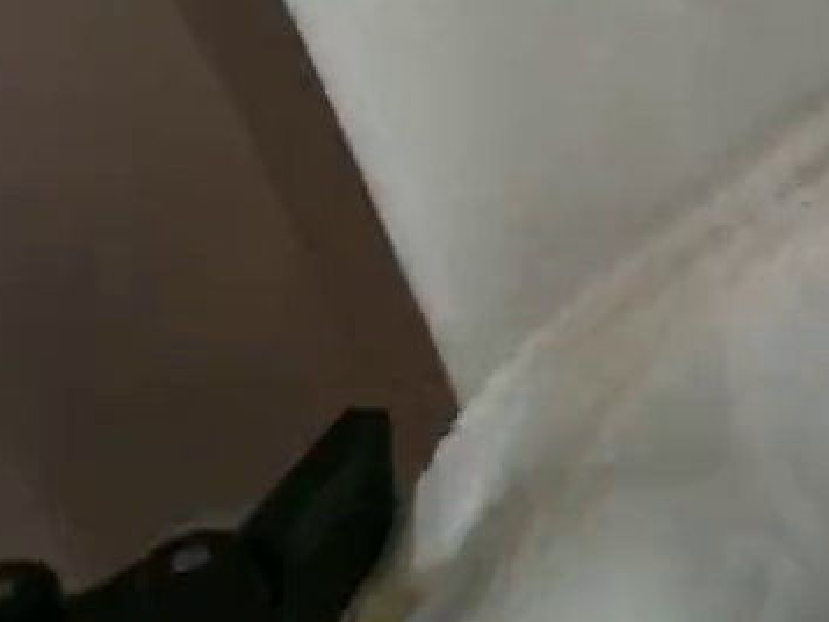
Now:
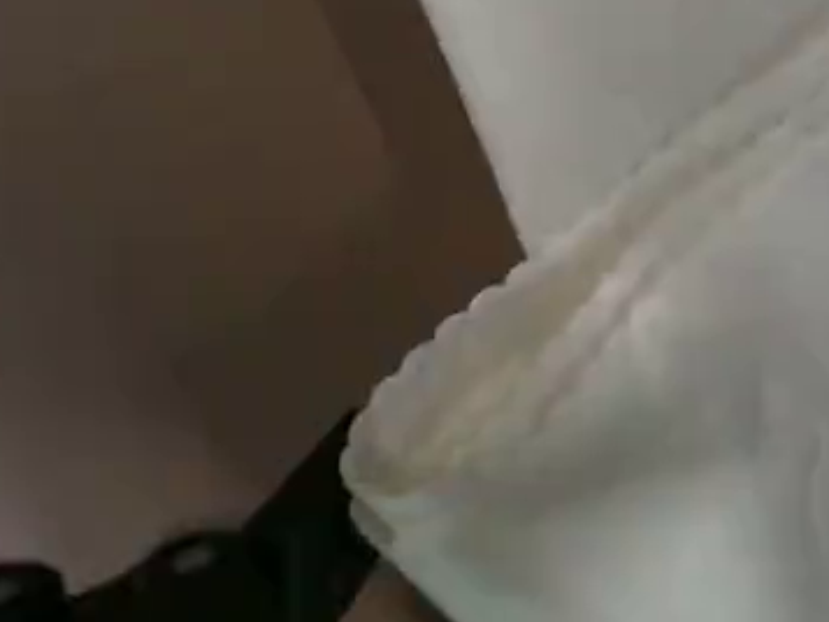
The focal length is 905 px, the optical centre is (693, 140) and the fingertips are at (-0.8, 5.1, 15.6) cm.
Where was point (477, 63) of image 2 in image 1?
[413, 220]
